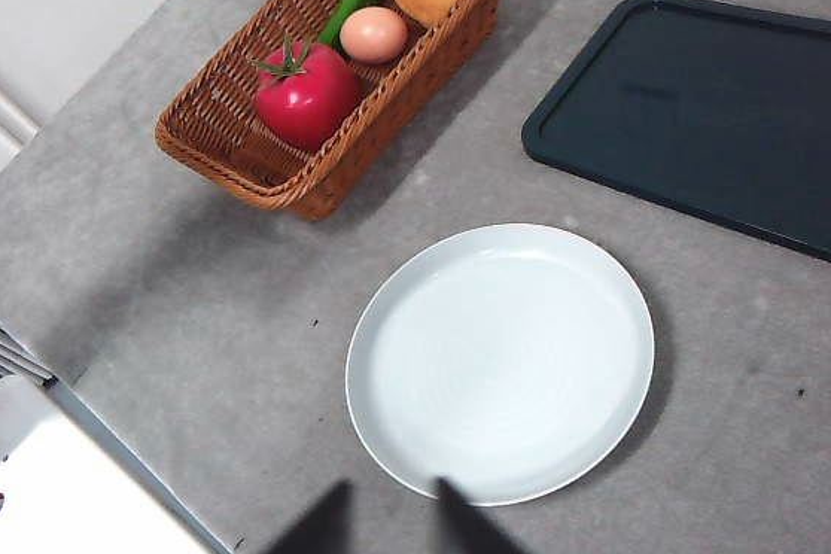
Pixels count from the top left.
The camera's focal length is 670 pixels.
end effector tip to the dark flat tray @ x=706, y=109 distance: 41.9 cm.
end effector tip to the pale grey plate @ x=498, y=358 distance: 29.8 cm.
end effector tip to the tomato @ x=307, y=93 distance: 42.8 cm.
